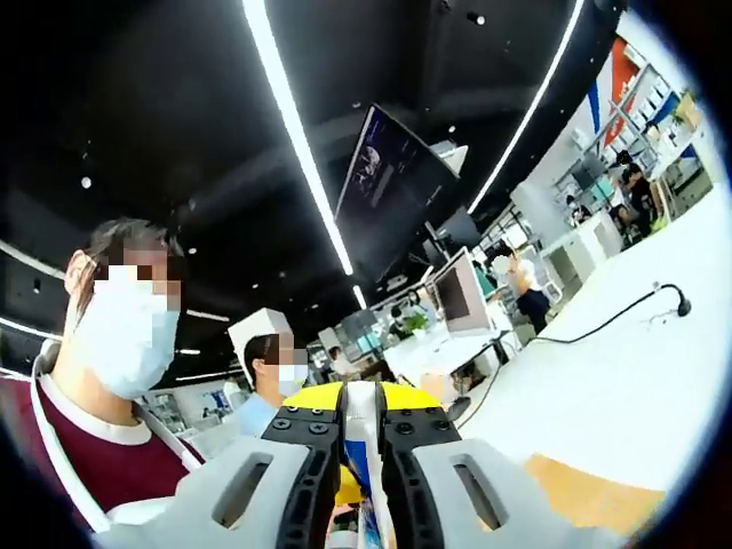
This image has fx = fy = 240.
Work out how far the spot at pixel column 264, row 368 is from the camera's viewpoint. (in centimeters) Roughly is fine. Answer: Looks like 77 cm.
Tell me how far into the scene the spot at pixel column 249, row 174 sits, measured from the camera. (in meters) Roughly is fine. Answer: Roughly 2.02 m.
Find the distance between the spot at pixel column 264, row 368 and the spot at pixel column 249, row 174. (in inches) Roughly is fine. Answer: That's roughly 77 in.
